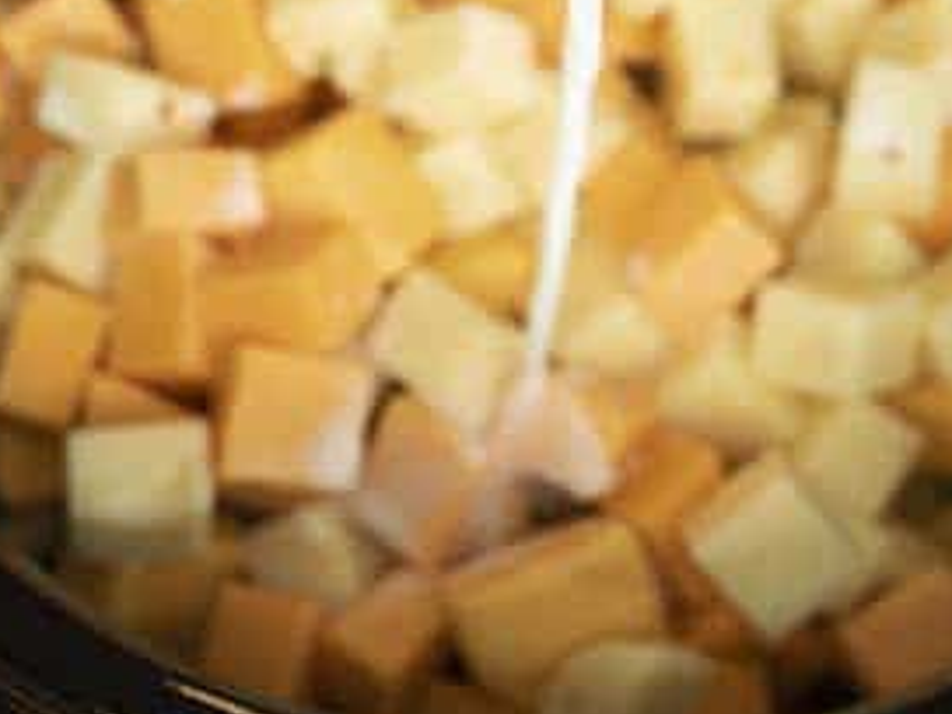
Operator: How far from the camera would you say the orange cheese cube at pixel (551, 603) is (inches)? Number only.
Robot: 16.9
